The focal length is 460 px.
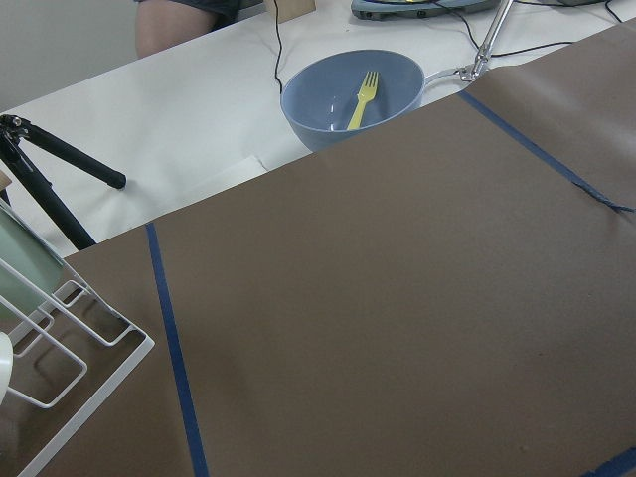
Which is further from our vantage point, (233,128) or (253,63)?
(253,63)

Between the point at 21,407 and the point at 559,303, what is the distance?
44.4 cm

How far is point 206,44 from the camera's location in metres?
1.018

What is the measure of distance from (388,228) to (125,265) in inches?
10.62

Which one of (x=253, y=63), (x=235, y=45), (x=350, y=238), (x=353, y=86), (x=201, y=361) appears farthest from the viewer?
(x=235, y=45)

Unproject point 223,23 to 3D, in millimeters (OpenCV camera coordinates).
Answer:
(-241, -550, 1166)

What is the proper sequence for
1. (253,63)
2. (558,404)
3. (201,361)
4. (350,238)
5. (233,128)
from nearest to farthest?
(558,404), (201,361), (350,238), (233,128), (253,63)

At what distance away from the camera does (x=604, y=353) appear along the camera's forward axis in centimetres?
33.0

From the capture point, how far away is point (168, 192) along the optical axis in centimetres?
70.8

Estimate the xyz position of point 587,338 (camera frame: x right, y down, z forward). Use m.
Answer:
(0.198, 0.072, 0.339)

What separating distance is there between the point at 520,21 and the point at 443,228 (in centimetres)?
60.9

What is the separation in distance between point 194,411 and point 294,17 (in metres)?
0.912

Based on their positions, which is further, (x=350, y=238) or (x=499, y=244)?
(x=350, y=238)

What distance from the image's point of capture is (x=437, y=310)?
37.7cm

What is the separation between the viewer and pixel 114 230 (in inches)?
26.65

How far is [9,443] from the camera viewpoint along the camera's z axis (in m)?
0.363

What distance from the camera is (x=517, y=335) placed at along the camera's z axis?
1.150 ft

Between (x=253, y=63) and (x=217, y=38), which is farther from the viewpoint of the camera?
(x=217, y=38)

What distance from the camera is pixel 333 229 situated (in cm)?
45.5

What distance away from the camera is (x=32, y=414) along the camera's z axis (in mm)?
376

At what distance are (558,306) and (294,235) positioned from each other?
0.240 metres

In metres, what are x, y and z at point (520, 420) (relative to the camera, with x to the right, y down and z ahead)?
(0.136, 0.121, 0.311)

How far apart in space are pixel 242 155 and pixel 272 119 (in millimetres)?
95
